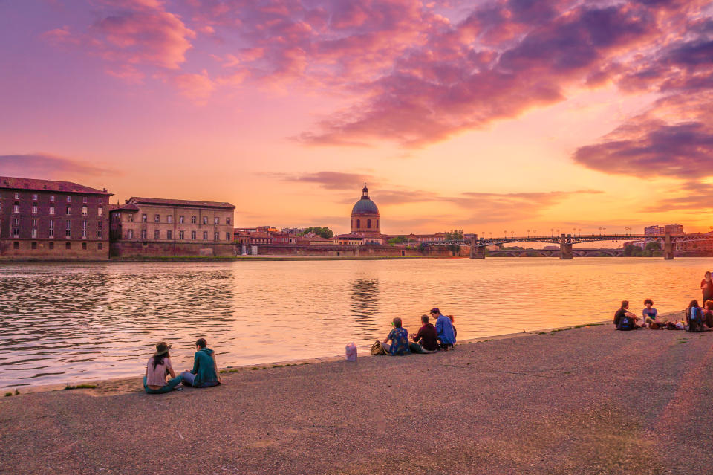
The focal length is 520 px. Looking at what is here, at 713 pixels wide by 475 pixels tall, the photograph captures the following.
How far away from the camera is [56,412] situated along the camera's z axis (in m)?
9.17

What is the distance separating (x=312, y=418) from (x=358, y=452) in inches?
67.5

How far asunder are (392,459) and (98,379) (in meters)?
9.67

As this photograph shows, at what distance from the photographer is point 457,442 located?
757cm

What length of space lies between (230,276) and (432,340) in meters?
56.1

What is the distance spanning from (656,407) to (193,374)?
911 centimetres

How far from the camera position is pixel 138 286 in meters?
48.8

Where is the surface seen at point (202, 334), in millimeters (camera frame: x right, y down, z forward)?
(-6266, 3956, 21156)

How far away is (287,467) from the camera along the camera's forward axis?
682cm

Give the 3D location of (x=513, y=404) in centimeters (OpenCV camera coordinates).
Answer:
(286, 305, 948)

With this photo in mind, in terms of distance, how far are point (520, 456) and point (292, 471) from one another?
10.1 feet

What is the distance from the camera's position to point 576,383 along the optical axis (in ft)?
36.4

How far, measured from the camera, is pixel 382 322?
2533 centimetres

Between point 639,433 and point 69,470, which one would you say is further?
point 639,433

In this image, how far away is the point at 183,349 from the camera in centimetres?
1795

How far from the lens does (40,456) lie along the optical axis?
7.12 m

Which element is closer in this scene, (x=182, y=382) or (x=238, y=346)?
(x=182, y=382)

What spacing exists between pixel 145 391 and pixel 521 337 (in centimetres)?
1268

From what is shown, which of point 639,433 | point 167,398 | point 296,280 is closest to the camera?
point 639,433

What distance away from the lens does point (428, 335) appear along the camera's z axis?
15.6 m

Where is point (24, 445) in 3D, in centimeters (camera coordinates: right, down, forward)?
(-481, 302, 755)

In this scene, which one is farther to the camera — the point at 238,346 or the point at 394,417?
the point at 238,346

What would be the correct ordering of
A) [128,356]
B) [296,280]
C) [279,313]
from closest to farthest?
[128,356] → [279,313] → [296,280]
